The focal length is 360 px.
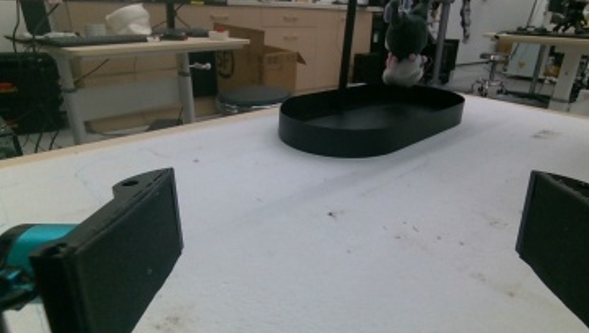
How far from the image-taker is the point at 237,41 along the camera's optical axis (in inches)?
66.69

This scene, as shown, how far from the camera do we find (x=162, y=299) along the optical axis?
183mm

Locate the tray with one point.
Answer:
(371, 123)

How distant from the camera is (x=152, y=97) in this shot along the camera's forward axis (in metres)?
1.982

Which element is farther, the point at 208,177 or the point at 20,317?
the point at 208,177

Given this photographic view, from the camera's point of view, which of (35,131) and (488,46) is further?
(488,46)

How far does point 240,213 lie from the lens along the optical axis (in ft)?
0.856

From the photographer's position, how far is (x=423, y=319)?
16.9 cm

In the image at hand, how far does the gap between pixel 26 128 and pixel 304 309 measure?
8.653ft

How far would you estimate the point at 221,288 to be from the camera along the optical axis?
0.191 meters

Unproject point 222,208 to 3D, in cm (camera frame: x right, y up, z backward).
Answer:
(-5.3, -3.1, -26.6)

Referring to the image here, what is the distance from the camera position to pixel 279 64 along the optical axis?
2234 mm

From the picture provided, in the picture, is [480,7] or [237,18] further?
[480,7]

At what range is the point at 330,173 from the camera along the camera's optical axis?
321mm

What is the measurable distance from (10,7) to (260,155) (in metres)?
2.755

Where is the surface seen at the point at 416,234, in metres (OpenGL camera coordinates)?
(0.082, -0.045, -0.234)

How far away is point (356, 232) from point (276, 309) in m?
0.083

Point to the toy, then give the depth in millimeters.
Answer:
[405, 38], 486 millimeters

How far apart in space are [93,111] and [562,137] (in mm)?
1897
